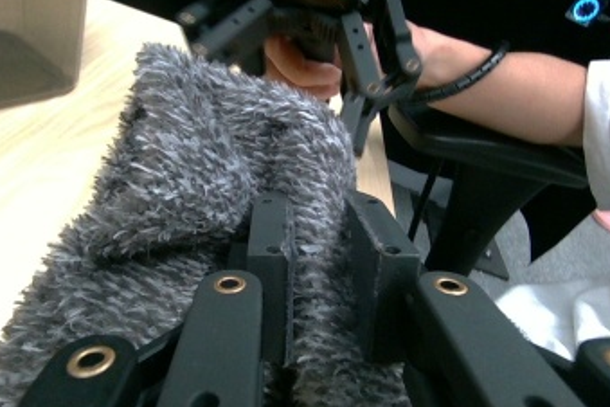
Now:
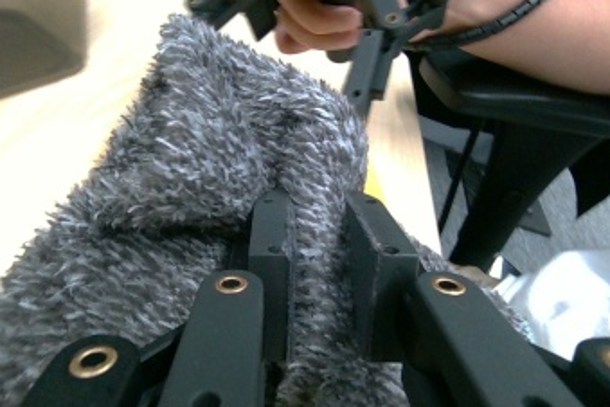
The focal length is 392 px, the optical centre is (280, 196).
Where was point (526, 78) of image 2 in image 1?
[481, 125]
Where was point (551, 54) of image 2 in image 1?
[501, 106]
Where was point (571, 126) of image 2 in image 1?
[520, 171]
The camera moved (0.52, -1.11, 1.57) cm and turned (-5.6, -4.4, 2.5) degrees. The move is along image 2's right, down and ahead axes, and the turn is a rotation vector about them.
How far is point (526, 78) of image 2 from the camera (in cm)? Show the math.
Match in image 1: (481, 125)
Lens distortion: small
With the camera's turn undone = (481, 125) rotated by (5.6, 4.4, -2.5) degrees = (522, 70)
Disparity in y = 70 - 78 = -8 px, too small to triangulate
Depth ≈ 34.4 cm
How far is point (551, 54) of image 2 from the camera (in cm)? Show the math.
Match in image 1: (501, 106)
Lens distortion: small
With the camera's turn undone = (501, 106) rotated by (5.6, 4.4, -2.5) degrees = (545, 48)
Disparity in x = 545 - 551 = -6 px, too small to triangulate
Depth ≈ 31.6 cm
